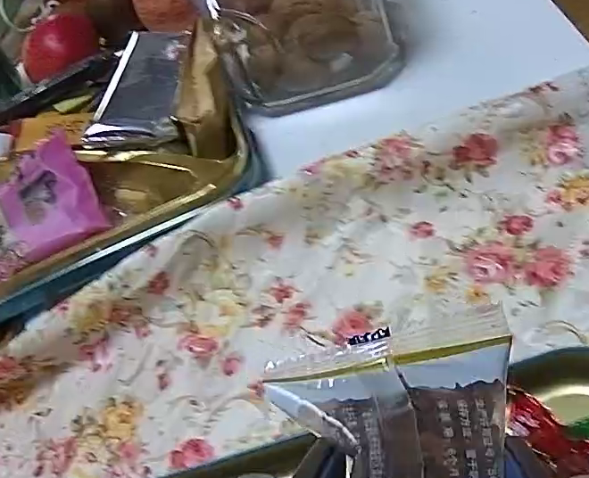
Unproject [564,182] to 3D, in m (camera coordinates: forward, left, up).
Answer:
(0.362, -0.155, 0.035)

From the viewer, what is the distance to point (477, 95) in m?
0.437

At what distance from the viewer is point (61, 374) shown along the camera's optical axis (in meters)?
0.409

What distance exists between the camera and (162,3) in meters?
0.545

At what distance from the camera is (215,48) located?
449mm

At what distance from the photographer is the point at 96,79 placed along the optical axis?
476 millimetres

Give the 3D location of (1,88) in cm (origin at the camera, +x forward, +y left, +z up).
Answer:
(60.7, 29.5, 15.0)

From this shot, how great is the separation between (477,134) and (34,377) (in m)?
0.315

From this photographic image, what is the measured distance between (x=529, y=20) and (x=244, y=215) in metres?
0.269

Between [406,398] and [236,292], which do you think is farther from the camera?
[236,292]

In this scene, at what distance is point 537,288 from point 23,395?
12.96 inches

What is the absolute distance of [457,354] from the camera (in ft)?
0.448

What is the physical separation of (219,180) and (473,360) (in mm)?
291

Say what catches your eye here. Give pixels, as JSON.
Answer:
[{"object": "clear nut packet", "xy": [435, 464]}]

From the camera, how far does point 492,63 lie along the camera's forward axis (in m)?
0.450

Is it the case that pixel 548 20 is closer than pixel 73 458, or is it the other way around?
pixel 73 458

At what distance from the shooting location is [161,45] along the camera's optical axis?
0.487 m

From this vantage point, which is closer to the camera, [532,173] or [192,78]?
[532,173]
